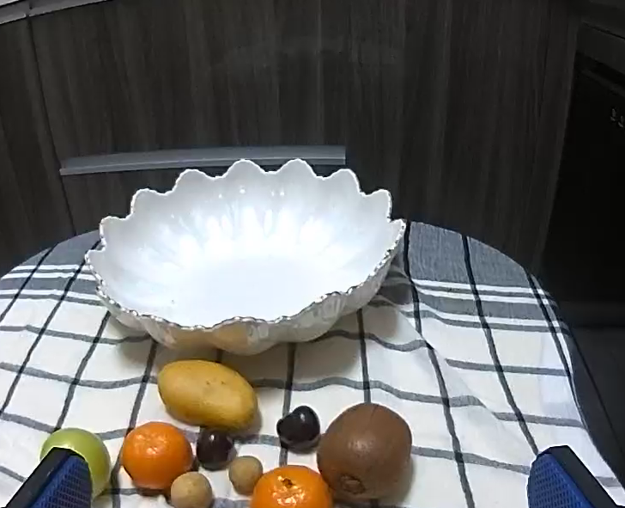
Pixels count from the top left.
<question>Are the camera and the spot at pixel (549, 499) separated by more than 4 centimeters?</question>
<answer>yep</answer>
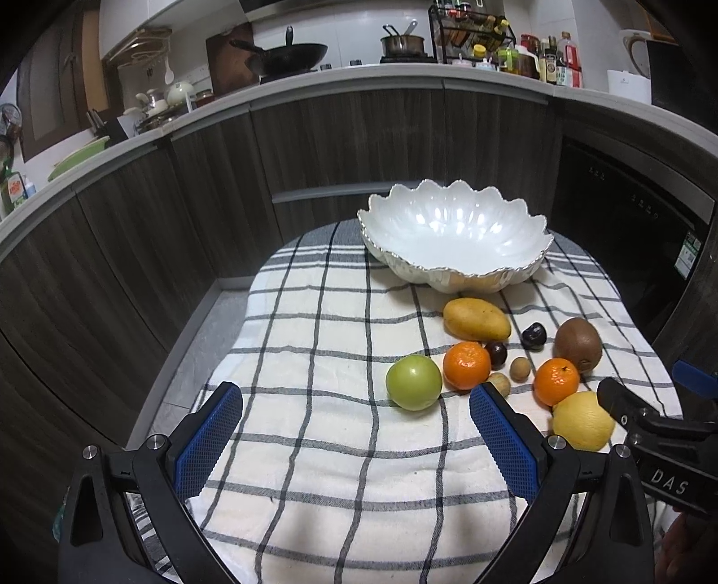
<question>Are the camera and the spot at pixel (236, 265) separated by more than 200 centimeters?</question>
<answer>nope</answer>
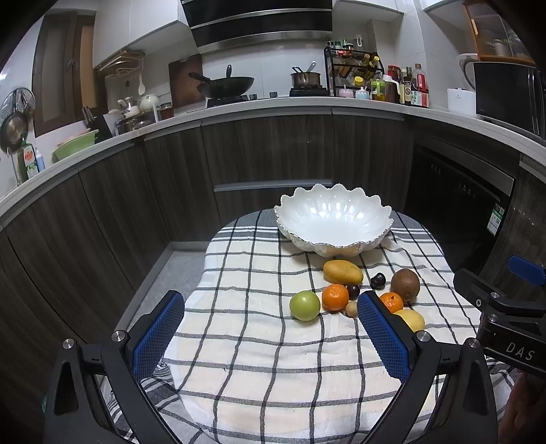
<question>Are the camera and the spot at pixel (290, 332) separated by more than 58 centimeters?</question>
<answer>nope</answer>
